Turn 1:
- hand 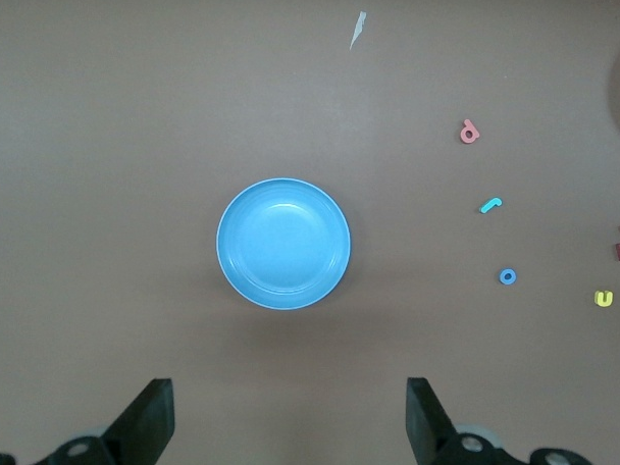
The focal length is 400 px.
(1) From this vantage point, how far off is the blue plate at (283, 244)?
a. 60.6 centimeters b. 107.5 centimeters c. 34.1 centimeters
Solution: a
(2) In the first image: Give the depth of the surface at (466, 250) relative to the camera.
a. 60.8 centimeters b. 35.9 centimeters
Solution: a
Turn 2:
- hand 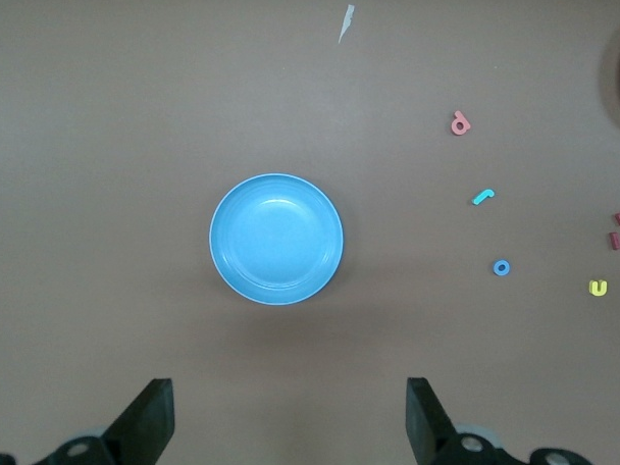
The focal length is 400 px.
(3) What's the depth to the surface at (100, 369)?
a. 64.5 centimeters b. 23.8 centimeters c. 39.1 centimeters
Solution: a
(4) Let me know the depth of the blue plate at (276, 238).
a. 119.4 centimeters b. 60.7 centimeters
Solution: b
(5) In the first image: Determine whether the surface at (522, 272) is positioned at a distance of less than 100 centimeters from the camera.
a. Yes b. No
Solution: a
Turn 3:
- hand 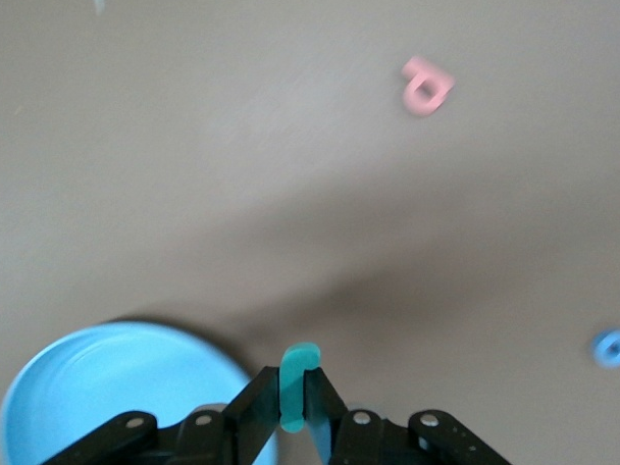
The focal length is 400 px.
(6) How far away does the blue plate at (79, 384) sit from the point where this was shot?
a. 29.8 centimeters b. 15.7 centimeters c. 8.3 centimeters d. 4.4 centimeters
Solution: a
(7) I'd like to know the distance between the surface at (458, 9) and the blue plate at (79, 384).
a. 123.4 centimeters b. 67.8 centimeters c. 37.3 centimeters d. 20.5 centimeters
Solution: c
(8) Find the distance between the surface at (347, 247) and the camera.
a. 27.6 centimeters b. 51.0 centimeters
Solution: a
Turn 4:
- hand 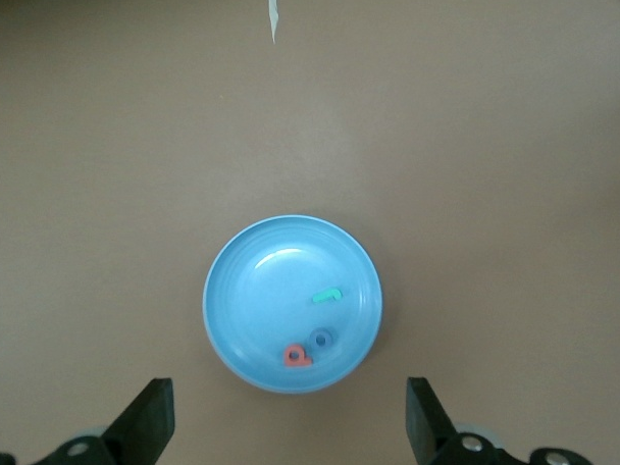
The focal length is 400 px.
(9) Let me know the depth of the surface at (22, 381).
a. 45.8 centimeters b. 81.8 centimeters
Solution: a
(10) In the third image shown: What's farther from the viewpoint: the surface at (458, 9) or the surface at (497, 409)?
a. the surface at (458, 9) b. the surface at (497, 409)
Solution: b
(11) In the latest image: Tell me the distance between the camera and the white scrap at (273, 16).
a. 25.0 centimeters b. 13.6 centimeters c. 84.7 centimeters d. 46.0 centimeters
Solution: d
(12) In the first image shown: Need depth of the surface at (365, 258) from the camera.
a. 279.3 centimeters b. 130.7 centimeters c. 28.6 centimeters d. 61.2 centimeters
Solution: d
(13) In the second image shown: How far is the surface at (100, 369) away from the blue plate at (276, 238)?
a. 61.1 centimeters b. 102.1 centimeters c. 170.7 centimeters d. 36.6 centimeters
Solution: d
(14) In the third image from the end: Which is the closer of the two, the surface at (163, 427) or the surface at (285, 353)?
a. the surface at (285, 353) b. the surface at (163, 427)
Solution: b
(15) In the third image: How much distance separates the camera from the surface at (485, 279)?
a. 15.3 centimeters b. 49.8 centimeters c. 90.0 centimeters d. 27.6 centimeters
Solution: d
